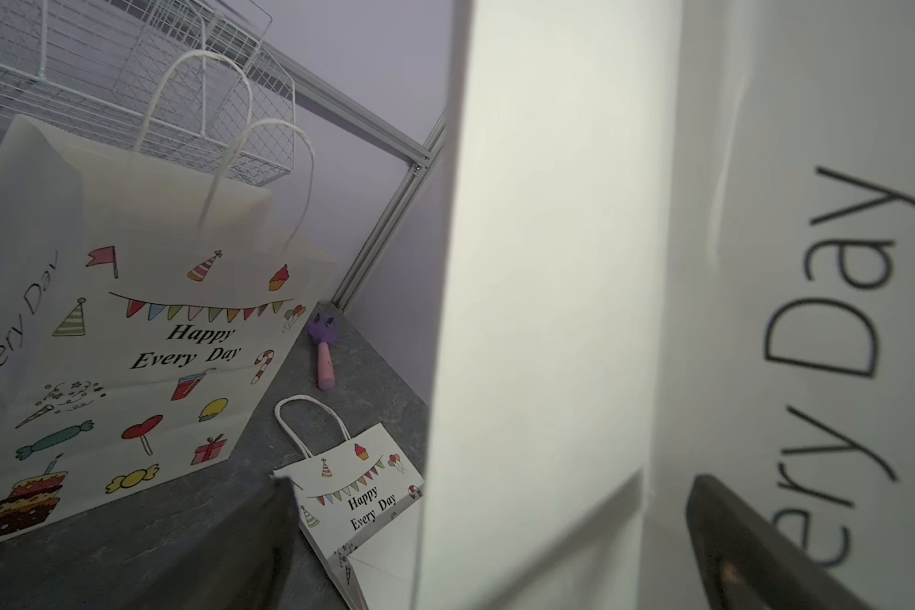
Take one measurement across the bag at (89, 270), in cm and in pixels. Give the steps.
Actual span: about 32.2 cm
Endpoints: (35, 120), (164, 480)
Span in the image = sqrt((164 - 35)^2 + (480 - 120)^2) = 382 px
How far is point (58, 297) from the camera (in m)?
0.251
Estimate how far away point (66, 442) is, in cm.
30.5
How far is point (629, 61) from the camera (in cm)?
8.3
